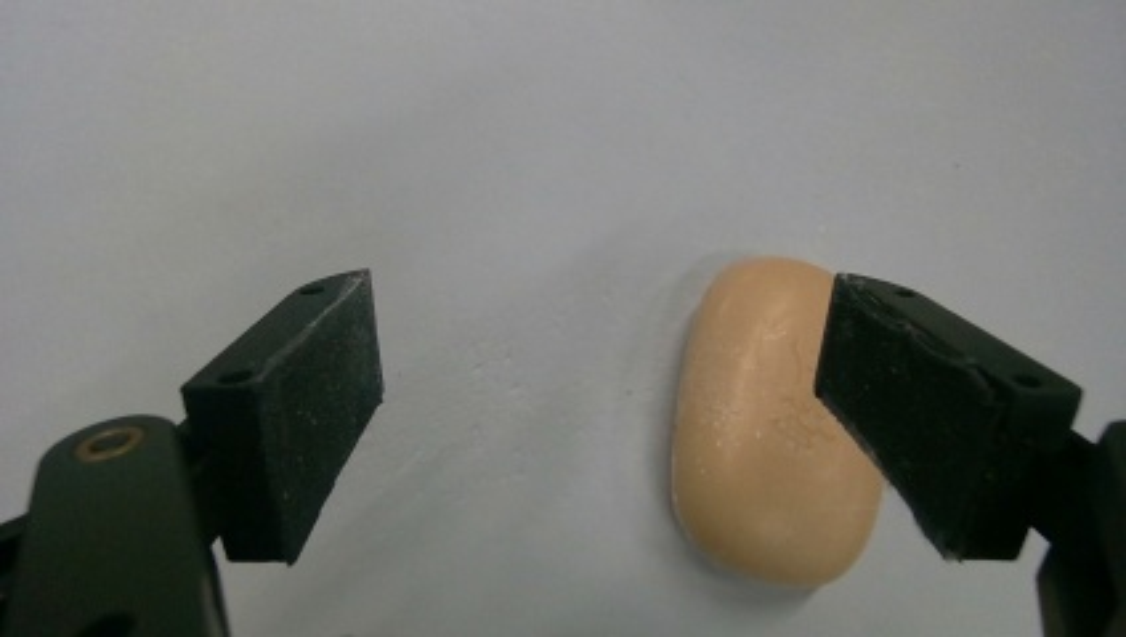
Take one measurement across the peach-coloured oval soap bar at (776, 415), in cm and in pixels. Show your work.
Real size: about 8.9 cm
Endpoints: (776, 258), (776, 582)
Size in the image = 582 - 258 = 324 px
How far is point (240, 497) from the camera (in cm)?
7.1
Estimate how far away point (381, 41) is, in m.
0.206
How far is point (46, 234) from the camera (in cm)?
16.5
